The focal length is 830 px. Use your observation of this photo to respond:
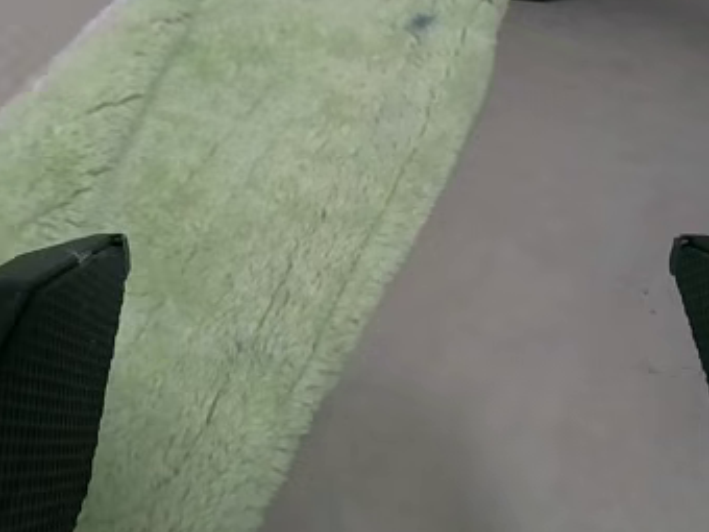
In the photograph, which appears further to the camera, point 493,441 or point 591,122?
point 591,122

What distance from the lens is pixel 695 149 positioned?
0.873ft

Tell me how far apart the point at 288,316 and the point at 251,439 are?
0.108 feet

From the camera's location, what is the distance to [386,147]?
0.24 meters

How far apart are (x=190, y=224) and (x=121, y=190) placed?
0.066ft

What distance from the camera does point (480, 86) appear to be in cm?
26.9

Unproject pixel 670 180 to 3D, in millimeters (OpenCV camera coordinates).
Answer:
(96, -26, 252)

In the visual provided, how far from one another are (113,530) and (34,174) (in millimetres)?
96

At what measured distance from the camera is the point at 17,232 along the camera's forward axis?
18.7 cm

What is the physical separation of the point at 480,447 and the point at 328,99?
0.384 feet

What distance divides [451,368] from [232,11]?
151 millimetres

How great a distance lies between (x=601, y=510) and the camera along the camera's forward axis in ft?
0.56

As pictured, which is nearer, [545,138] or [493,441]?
[493,441]

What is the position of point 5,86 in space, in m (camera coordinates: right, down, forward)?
(-0.102, -0.052, 0.232)

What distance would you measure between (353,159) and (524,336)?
6.8 cm

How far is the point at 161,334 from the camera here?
176 millimetres

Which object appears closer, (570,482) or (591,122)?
(570,482)

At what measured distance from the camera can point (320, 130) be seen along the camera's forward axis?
9.24 inches

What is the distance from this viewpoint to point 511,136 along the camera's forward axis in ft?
0.84

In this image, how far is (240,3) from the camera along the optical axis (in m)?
0.28

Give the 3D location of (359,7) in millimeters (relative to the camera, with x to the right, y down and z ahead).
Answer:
(2, -92, 288)
